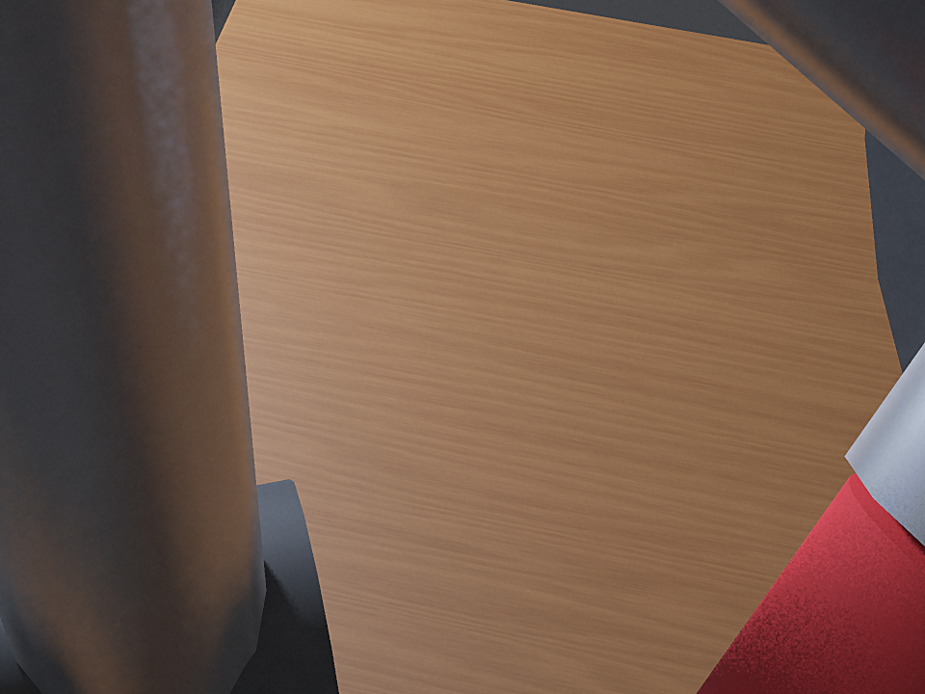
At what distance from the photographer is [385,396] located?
0.86 meters

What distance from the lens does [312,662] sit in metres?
0.61

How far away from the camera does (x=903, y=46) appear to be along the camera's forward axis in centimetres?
24.4

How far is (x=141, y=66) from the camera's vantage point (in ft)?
1.19

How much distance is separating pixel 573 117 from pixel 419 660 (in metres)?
0.29

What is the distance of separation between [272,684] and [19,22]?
12.30 inches

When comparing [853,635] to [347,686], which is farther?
[347,686]

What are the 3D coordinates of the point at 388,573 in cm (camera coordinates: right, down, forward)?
(-2.8, 8.7, 80.7)

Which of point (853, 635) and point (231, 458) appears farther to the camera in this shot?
point (231, 458)

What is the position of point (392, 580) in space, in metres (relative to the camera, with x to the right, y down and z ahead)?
(-0.027, 0.090, 0.805)

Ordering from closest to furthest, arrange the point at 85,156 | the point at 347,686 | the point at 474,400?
the point at 85,156, the point at 347,686, the point at 474,400

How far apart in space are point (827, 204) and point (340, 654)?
311mm

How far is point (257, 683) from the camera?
609 millimetres

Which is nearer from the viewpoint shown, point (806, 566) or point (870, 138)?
point (806, 566)

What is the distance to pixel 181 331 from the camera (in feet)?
1.44

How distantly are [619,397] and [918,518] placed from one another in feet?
1.92

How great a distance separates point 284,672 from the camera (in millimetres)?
610

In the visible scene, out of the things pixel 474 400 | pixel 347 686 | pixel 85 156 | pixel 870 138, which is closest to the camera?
pixel 870 138

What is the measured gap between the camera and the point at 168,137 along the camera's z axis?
15.25 inches

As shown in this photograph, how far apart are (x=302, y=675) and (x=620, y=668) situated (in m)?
0.20

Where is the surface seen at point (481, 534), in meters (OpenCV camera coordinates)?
(0.007, 0.073, 0.818)

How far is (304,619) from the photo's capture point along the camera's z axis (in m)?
0.61

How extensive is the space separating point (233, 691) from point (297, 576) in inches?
1.49
